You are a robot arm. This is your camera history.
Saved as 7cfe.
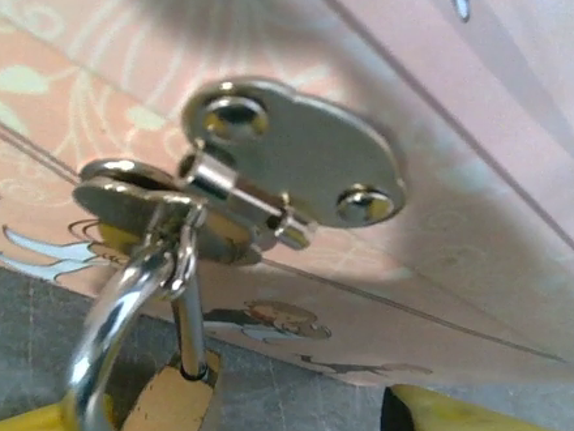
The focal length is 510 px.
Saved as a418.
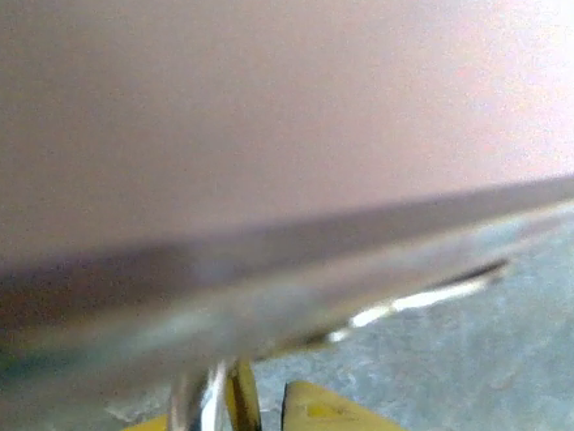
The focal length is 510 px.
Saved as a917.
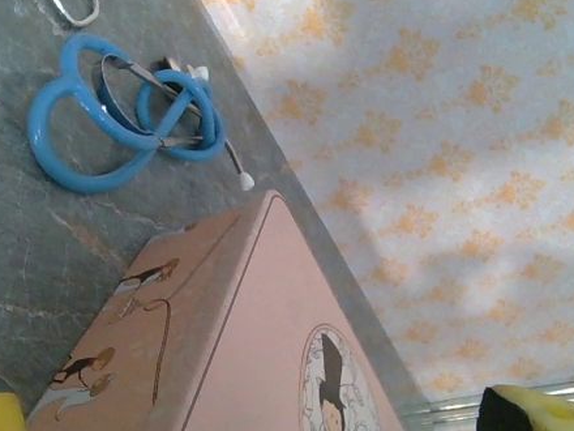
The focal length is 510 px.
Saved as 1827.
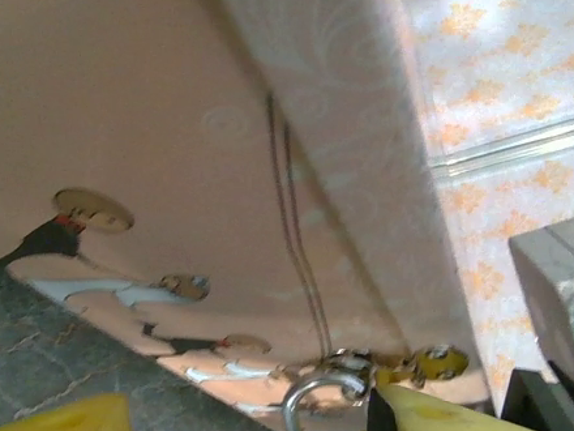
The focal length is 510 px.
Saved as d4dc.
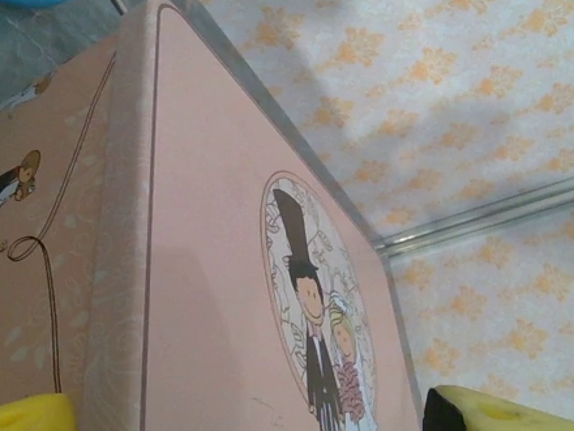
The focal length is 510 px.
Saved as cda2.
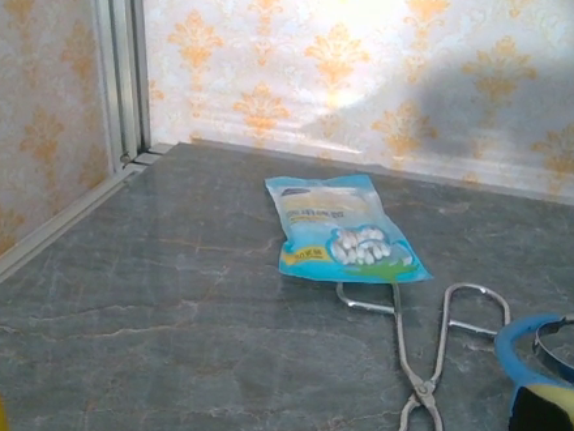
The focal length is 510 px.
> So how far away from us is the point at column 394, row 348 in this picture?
roughly 28.8 centimetres
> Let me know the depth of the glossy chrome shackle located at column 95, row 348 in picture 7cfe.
roughly 5.1 centimetres
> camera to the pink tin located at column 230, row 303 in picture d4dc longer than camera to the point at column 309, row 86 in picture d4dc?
no
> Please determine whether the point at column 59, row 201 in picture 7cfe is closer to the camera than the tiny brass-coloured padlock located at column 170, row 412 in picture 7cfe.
yes
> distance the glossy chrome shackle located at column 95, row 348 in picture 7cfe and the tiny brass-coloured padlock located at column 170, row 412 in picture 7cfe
roughly 4.0 centimetres
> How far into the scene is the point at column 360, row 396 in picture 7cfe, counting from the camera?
roughly 16.2 centimetres
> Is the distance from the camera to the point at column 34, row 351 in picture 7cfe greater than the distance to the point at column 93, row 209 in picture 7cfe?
yes
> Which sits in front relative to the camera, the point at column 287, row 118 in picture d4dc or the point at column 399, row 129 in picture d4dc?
the point at column 287, row 118 in picture d4dc
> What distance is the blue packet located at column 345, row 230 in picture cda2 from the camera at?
roughly 35.9 centimetres
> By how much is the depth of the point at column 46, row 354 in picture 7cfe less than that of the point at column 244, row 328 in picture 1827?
2.4 centimetres
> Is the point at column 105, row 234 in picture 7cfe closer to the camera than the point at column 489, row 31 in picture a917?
yes
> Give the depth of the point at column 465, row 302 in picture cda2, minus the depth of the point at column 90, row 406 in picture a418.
23.1 centimetres
